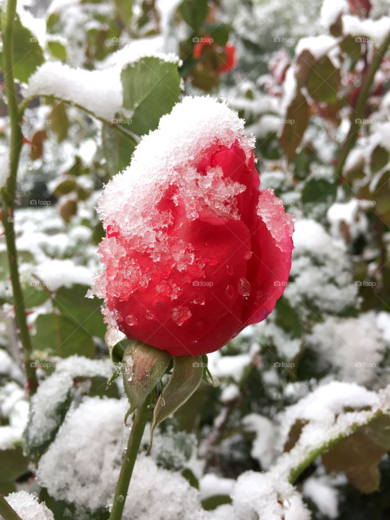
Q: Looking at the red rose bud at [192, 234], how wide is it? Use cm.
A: 3.4
